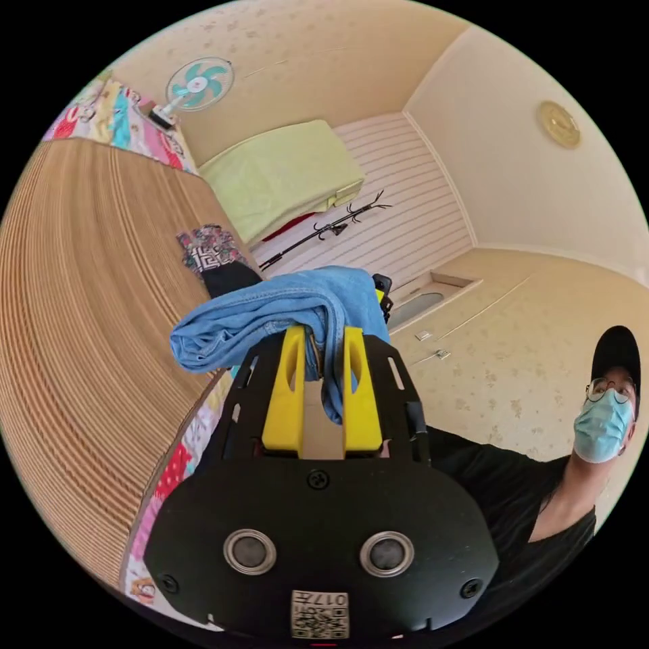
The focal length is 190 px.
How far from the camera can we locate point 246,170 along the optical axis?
1150 mm

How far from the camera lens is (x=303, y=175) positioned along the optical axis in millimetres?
1266

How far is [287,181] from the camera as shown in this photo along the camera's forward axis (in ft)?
4.15

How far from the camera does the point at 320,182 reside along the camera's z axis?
1.32 m

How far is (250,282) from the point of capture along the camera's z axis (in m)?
0.64
